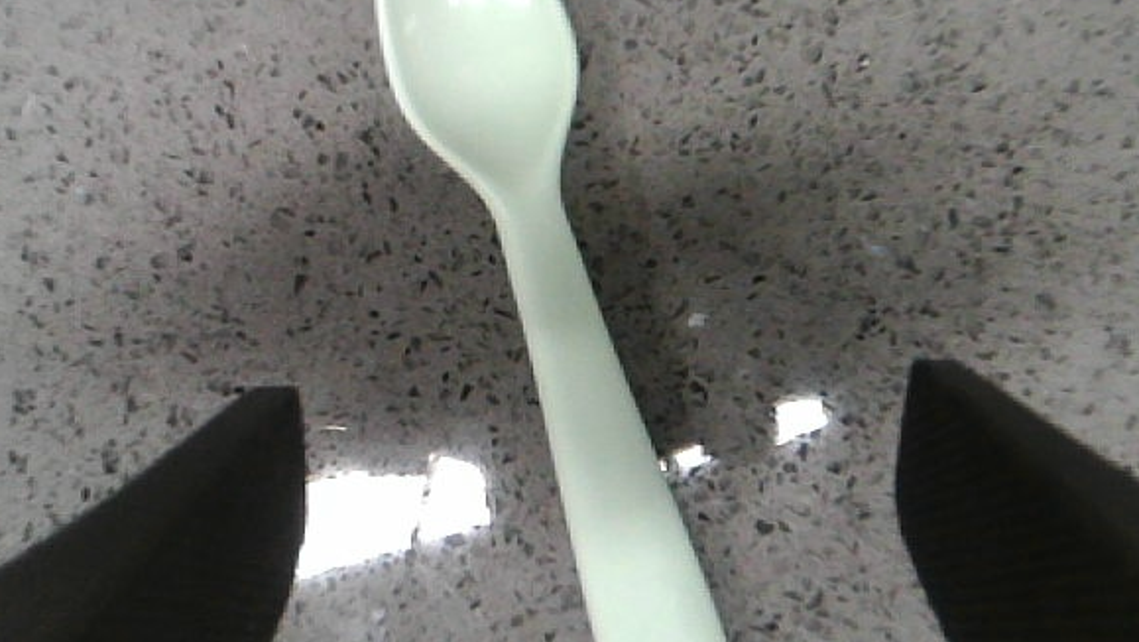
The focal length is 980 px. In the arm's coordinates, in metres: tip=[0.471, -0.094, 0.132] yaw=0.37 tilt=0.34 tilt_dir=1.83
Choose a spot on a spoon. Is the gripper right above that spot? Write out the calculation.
Spoon: at (506, 176)
Where the gripper would land: (580, 350)
Error right in the picture ≈ -0.014 m
Error up in the picture ≈ 0.031 m
Picture right, in the arm's axes = (cos(yaw), sin(yaw)) = (cos(0.37), sin(0.37)) = (0.932, 0.362)
Picture up, in the arm's axes = (-sin(yaw), cos(yaw)) = (-0.362, 0.932)
Move = error right × picture right + error up × picture up = -0.014 × (0.932, 0.362) + 0.031 × (-0.362, 0.932) = (-0.024, 0.024) m
Goal = tip + move = (0.471, -0.094) + (-0.024, 0.024) = (0.447, -0.070) m
Length of the move = √((-0.024)² + 0.024²) = 0.034 m
Lined up (within 0.02 m)? 0.034 ≥ 0.02, so no
